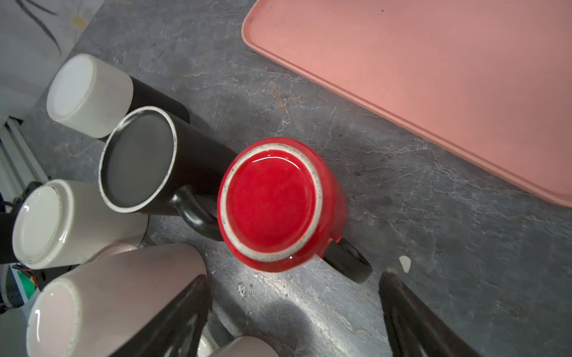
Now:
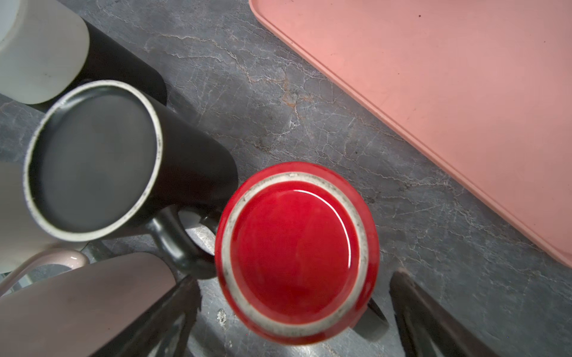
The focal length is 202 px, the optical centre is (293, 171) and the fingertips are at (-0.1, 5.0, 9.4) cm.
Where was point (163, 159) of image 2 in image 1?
[178, 150]
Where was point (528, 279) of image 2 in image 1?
[522, 225]
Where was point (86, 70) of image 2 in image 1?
[131, 108]
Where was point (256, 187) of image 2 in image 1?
[241, 160]
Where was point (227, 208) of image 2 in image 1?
[223, 179]
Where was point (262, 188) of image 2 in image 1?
[245, 159]
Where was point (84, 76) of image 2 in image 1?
[131, 112]
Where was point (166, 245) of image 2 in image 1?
[186, 213]
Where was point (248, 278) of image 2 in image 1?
[239, 224]
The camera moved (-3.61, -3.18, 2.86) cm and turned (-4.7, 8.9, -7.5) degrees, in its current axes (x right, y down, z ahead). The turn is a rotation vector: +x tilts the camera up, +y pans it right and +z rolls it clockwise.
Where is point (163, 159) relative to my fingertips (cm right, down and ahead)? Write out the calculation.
Match in image 1: (178, 150)
Lens distortion: small
With the camera's turn undone = (178, 150) rotated by (4.7, -8.9, 7.5) degrees = (135, 111)
Parallax in y = 111 - 159 = -48 px
Pixels from centre = 111 - 171 = -60 px
Depth = (focal length * move down - pixels from centre * move ahead) / parallax = (202 * (-3.18) - (-60) * 2.86) / (-48) = (-642.36 - (-171.6)) / (-48) = -470.76 / (-48) = 9.8 cm
Right of the camera = (x - centre x) * depth / focal length = (163 - 293) * 9.8 / 202 = -6.3 cm
Down from the camera = (y - centre y) * depth / focal length = (159 - 171) * 9.8 / 202 = -0.6 cm
From the fingertips = (right, down, depth) - fingertips = (-6.3, -0.6, 9.8) - (-0.1, 5.0, 9.4) = (-6.2, -5.6, 0.4) cm
Between the fingers? no
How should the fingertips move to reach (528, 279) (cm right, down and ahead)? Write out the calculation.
Match in image 1: (522, 225)
Lens distortion: small
With the camera's turn undone = (522, 225) rotated by (4.7, -8.9, 7.5) degrees = (451, 224)
Parallax in x = 451 - 528 = -77 px
Pixels from centre = 451 - 293 = 158 px
Depth = (focal length * move right - pixels from centre * move ahead) / parallax = (202 * (-3.61) - 158 * 2.86) / (-77) = (-729.22 - 451.88) / (-77) = -1181.1 / (-77) = 15.3 cm
Right of the camera ~ 17.8 cm
Down from the camera ~ 7.8 cm
From the fingertips = (right, down, depth) - fingertips = (17.8, 7.8, 15.3) - (-0.1, 5.0, 9.4) = (17.9, 2.8, 5.9) cm
Between the fingers? no
